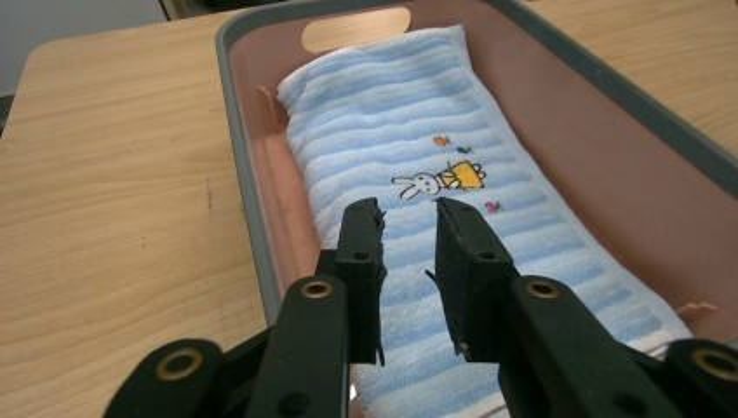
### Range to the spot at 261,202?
15.2 cm

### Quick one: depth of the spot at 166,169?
27.6 cm

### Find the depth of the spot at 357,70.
27.2 cm

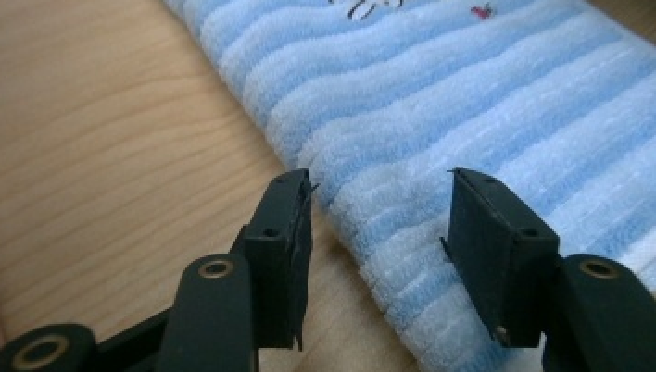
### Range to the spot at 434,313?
9.5 cm

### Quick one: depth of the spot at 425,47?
14.6 cm

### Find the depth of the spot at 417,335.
10.0 cm

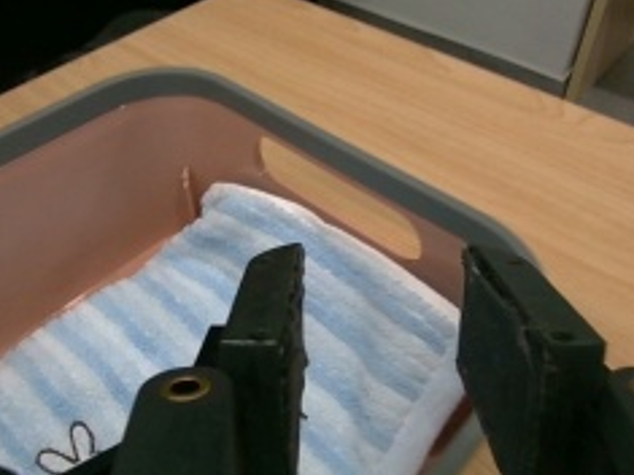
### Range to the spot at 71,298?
26.9 cm

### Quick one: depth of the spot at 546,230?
29.5 cm

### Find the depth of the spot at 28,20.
128.4 cm

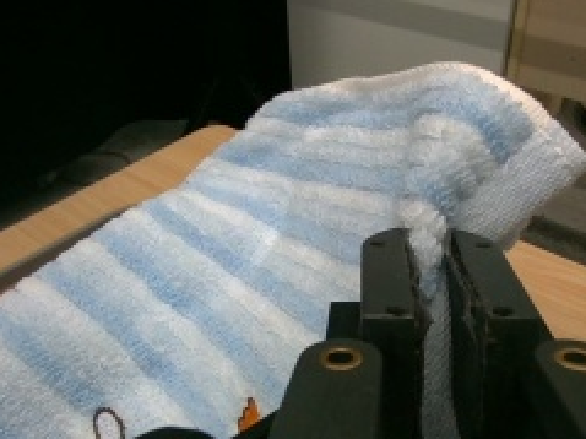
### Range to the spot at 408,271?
9.1 cm

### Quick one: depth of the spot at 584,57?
118.0 cm

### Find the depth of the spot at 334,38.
154.4 cm

